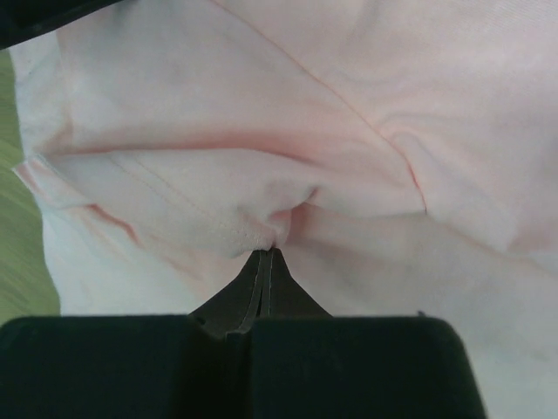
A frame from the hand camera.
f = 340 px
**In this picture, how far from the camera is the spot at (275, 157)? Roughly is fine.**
15 centimetres.

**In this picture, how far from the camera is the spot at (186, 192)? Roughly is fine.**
17 centimetres.

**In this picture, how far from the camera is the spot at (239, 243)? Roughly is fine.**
17 centimetres.

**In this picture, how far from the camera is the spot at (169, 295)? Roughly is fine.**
20 centimetres.

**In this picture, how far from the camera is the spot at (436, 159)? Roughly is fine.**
13 centimetres.

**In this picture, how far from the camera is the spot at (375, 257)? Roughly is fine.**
15 centimetres.

